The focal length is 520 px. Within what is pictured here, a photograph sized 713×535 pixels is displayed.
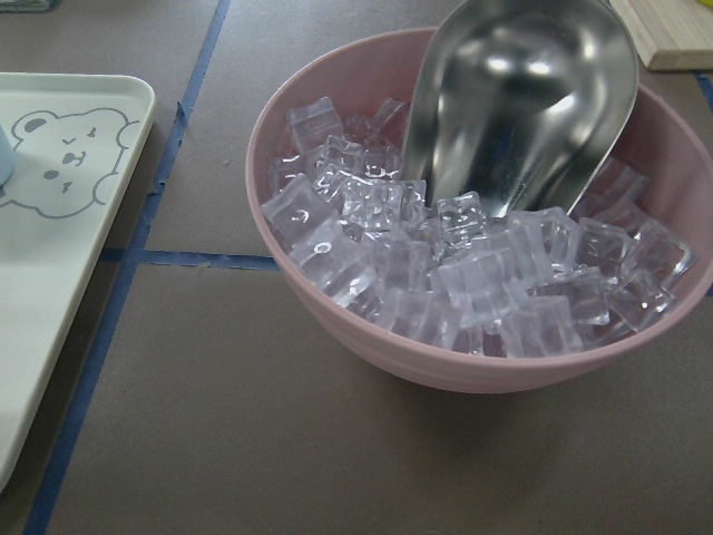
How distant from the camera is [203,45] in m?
0.427

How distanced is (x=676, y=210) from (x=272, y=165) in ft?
0.617

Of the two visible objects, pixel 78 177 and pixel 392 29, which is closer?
pixel 78 177

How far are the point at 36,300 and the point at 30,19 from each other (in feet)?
0.984

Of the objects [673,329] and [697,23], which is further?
[697,23]

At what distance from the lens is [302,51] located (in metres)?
0.423

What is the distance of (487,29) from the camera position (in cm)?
24.0

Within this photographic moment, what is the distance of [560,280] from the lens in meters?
0.226

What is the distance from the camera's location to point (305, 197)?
240mm

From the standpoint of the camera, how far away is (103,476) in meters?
0.241

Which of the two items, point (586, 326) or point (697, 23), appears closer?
point (586, 326)

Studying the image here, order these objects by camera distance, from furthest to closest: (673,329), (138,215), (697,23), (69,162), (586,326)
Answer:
(697,23) → (69,162) → (138,215) → (673,329) → (586,326)

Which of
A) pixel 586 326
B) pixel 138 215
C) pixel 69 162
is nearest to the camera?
pixel 586 326

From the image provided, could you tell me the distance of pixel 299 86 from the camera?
0.255 meters

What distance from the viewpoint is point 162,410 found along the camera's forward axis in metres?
0.259

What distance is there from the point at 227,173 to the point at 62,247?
0.362 feet

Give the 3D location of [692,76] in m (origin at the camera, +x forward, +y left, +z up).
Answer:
(0.408, -0.265, 0.154)

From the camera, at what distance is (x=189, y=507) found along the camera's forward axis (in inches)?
9.24

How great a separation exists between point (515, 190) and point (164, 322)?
0.649 ft

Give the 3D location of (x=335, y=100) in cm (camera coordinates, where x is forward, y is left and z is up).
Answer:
(27.2, 1.1, 8.9)

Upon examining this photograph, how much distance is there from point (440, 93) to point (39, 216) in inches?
10.08

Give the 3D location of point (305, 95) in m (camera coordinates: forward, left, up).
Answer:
(0.259, 0.026, 0.087)

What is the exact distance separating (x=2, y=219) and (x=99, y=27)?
0.211 meters
